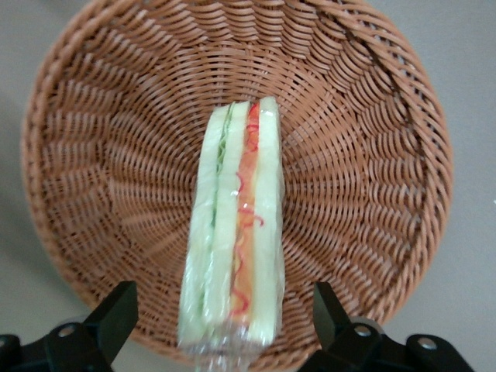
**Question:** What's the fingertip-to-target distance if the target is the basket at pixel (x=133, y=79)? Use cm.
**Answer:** 16.9

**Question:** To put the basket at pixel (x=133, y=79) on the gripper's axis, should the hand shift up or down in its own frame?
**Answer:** up

